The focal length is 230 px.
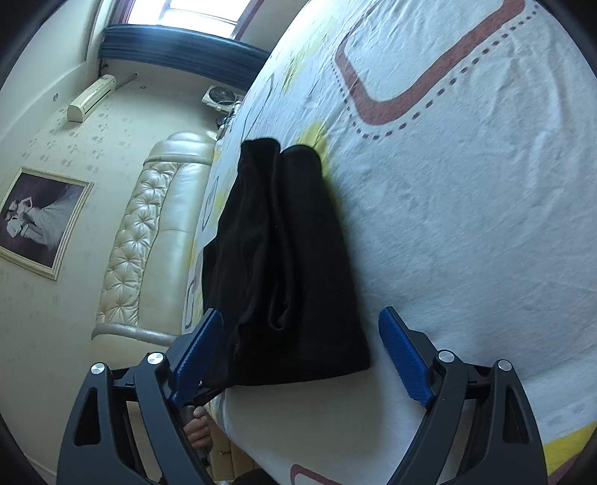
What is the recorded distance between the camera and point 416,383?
0.202ft

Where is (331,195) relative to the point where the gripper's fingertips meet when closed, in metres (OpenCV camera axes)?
(0.022, -0.077, 0.041)

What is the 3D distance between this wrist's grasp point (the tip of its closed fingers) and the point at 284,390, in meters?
0.090

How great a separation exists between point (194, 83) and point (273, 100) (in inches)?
99.34

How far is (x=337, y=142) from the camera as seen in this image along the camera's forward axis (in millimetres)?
177

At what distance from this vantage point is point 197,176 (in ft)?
4.431

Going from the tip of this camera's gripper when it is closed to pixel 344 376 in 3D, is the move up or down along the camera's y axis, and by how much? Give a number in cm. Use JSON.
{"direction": "down", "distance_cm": 3.8}

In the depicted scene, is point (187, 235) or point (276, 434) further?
point (187, 235)

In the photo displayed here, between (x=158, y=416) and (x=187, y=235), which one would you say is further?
(x=187, y=235)

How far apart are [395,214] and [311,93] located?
0.241m

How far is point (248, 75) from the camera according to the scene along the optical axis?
202.7 centimetres

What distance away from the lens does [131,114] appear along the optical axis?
155.8 centimetres

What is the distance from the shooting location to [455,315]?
0.242ft

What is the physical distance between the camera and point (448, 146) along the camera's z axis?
87 mm

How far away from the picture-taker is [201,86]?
2.014 meters

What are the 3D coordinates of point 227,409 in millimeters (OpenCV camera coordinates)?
(-116, 253, 282)

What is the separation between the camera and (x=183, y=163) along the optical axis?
4.453 ft

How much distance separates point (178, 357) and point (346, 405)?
0.096 meters

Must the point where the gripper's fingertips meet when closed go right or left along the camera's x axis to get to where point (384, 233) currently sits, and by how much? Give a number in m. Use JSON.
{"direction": "right", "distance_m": 0.044}

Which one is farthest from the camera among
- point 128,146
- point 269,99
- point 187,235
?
point 128,146

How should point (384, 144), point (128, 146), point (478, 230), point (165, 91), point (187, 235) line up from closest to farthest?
point (478, 230), point (384, 144), point (187, 235), point (128, 146), point (165, 91)

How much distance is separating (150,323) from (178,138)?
135.7 centimetres

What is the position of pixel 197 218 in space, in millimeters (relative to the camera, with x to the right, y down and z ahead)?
(-603, -181, 1234)

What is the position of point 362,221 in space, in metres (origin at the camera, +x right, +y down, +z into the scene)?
(0.037, -0.017, 0.135)

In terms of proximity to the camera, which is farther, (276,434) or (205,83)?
(205,83)

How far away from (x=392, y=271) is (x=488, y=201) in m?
0.059

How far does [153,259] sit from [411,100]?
4.177ft
